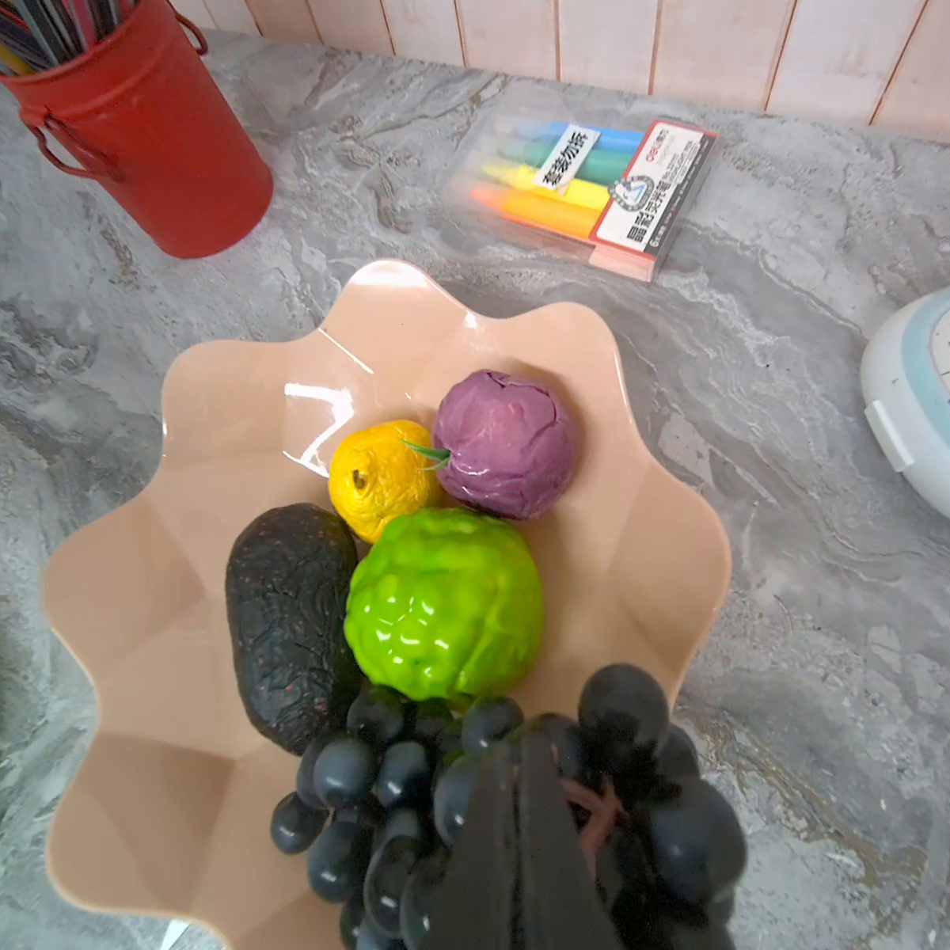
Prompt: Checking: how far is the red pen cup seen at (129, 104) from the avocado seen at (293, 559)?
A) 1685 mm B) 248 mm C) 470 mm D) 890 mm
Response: B)

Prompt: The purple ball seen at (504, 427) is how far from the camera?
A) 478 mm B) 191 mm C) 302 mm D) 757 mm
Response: B)

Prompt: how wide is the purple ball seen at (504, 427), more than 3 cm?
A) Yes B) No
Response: A)

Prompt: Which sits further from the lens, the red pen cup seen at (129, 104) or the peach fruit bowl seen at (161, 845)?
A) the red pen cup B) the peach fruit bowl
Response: A)

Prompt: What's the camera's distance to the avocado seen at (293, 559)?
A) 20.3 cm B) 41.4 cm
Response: A)

